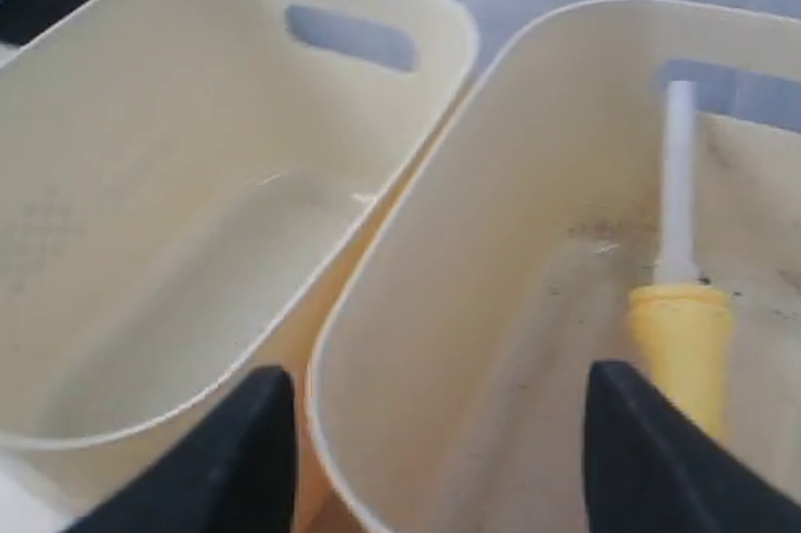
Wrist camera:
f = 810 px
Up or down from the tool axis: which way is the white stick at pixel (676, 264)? Move the gripper down.
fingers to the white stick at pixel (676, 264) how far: That's about 21.6 centimeters.
